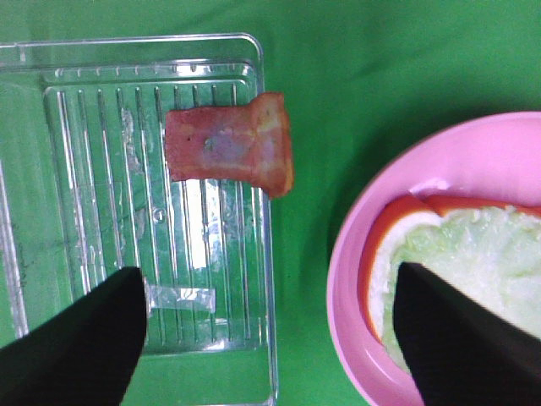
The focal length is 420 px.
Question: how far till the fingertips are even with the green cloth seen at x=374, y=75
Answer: 149 mm

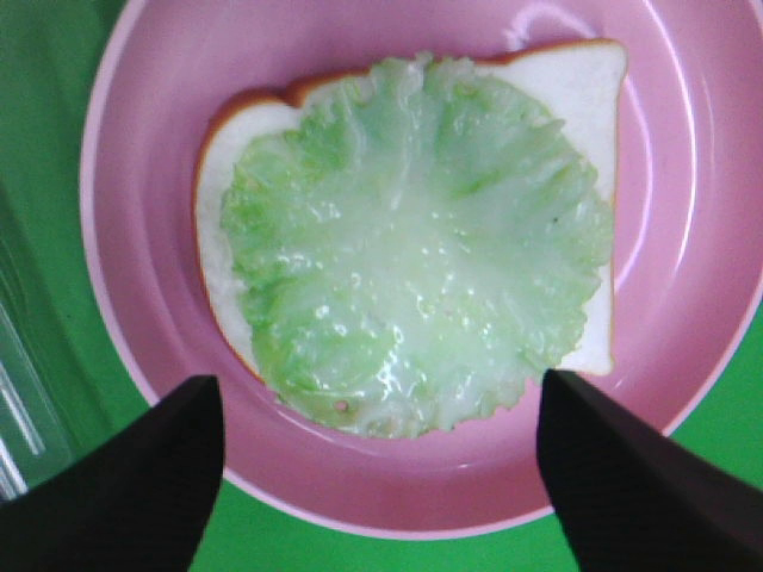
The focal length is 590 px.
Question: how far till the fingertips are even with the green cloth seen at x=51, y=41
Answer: 78 mm

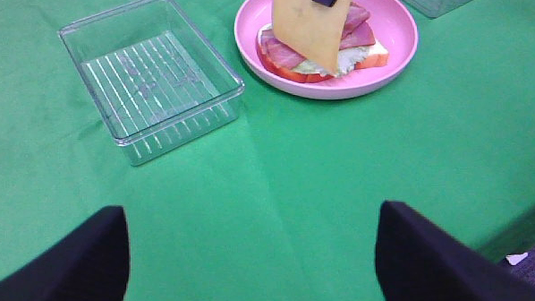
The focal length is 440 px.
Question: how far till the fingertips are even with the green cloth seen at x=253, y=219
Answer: 234 mm

